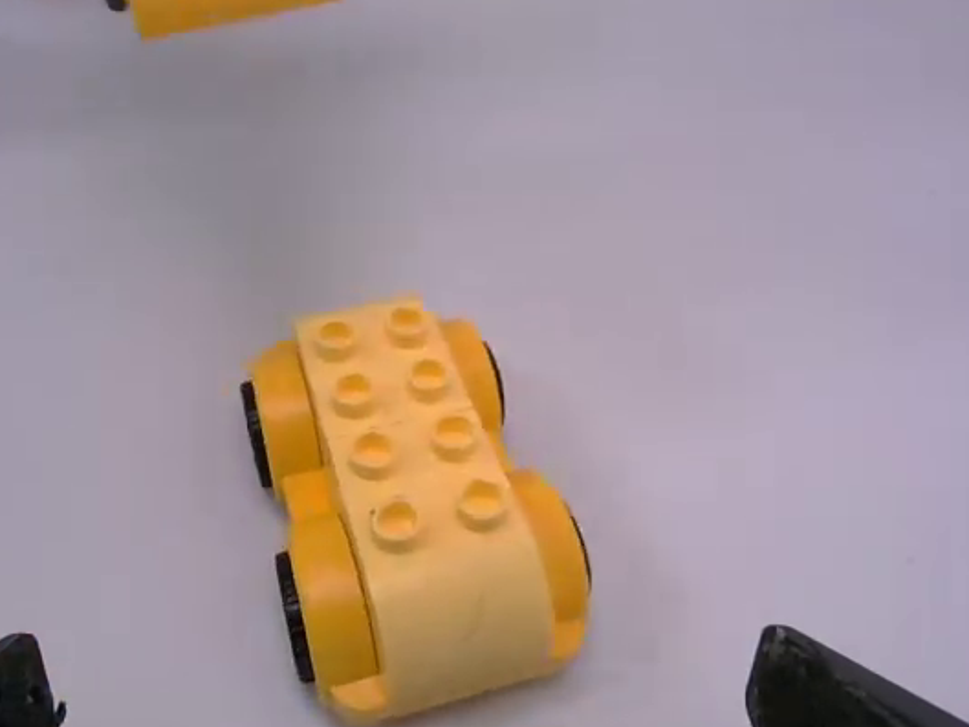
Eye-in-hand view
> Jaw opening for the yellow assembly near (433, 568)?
about 4.9 cm
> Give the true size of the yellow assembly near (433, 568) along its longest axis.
about 8.5 cm
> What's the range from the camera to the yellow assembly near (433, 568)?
about 12.6 cm
